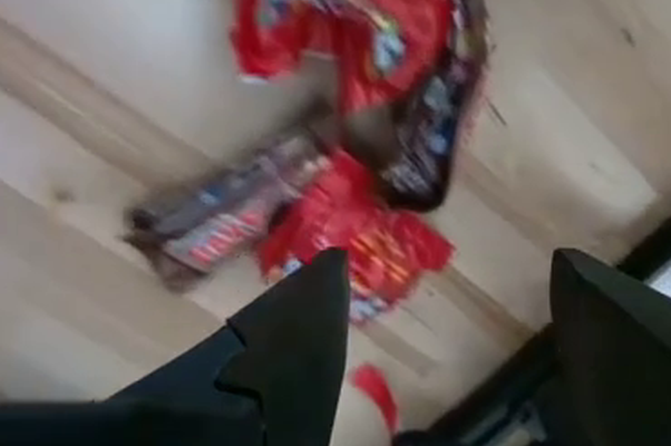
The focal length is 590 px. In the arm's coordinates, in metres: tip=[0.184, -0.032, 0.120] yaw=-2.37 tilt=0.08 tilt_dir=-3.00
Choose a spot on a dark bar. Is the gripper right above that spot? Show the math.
Dark bar: at (216, 218)
Where the gripper would land: (419, 109)
Offset right in the picture ~ -0.076 m
Offset up in the picture ~ -0.042 m
Picture right, in the arm's axes = (cos(yaw), sin(yaw)) = (cos(-2.37), sin(-2.37)) = (-0.717, -0.697)
Picture up, in the arm's axes = (-sin(yaw), cos(yaw)) = (0.697, -0.717)
Move = offset right * picture right + offset up * picture up = -0.076 * (-0.717, -0.697) + (-0.042) * (0.697, -0.717) = (0.025, 0.083) m
Target = tip + move = (0.184, -0.032) + (0.025, 0.083) = (0.209, 0.051) m
Length of the move = sqrt(0.025**2 + 0.083**2) = 0.087 m
Lined up (within 0.02 m)? 0.087 >= 0.02, so no
